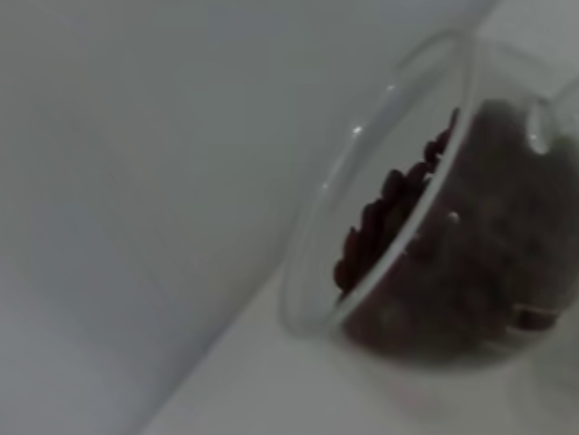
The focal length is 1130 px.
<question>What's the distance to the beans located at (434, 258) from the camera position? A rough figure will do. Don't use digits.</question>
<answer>Twenty-five centimetres.</answer>
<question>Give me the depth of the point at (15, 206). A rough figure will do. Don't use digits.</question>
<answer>Sixty-two centimetres.</answer>
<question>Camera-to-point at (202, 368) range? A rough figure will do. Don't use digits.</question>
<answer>Sixty-five centimetres.</answer>
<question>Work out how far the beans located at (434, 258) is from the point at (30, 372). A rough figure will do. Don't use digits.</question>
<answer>Forty-nine centimetres.</answer>
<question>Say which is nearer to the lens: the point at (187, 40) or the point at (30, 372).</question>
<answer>The point at (187, 40).</answer>
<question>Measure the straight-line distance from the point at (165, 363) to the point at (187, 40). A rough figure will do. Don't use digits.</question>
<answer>Twenty-one centimetres.</answer>
